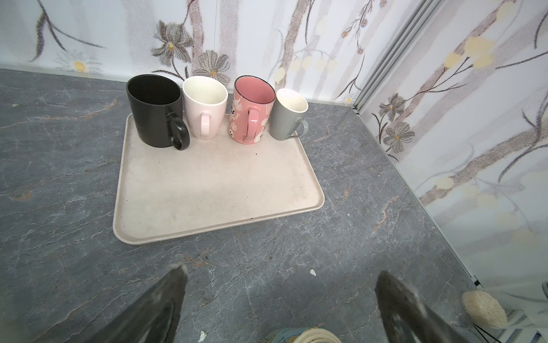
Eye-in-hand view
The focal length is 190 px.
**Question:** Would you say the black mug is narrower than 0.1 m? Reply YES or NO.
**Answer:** YES

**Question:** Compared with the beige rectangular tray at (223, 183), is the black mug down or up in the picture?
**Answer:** up

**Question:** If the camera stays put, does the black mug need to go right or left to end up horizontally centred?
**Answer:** right

